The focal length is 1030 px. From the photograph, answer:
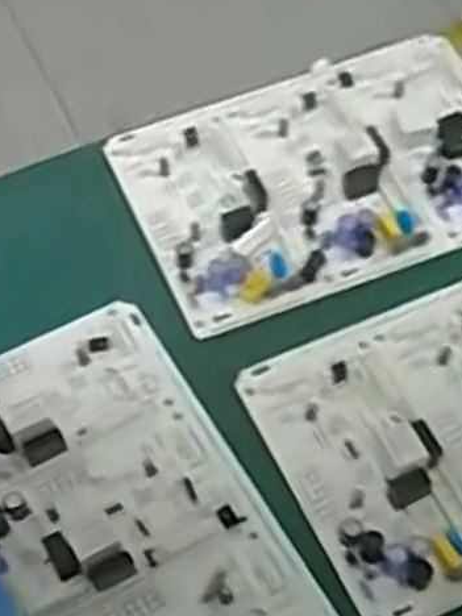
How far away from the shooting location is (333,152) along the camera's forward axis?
611 millimetres

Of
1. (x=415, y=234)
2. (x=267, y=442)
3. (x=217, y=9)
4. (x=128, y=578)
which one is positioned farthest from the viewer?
(x=217, y=9)

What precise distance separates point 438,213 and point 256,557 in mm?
228

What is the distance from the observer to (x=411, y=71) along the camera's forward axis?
2.117ft

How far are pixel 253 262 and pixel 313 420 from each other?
99mm

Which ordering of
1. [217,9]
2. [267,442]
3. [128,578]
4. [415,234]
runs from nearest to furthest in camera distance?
[128,578] → [267,442] → [415,234] → [217,9]

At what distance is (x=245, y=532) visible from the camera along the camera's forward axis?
485mm

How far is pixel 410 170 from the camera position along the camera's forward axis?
610 millimetres

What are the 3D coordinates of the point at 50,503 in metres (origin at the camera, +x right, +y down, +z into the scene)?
(-0.087, 0.095, 0.489)

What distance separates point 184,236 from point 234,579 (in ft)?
0.679

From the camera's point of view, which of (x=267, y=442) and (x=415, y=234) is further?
(x=415, y=234)

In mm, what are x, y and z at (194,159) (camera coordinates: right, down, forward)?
(-22, -85, 617)

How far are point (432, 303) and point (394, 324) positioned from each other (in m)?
0.024

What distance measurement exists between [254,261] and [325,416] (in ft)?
0.324

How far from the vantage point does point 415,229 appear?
0.576 metres

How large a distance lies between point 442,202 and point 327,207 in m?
0.064

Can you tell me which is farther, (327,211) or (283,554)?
(327,211)

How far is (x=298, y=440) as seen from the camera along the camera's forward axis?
0.514m

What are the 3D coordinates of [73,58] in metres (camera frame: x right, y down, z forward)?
(-0.340, -0.528, 2.274)

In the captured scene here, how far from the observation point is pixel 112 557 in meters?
0.464

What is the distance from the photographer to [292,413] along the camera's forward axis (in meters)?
0.522

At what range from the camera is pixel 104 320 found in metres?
0.554

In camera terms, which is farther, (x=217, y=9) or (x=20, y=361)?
(x=217, y=9)
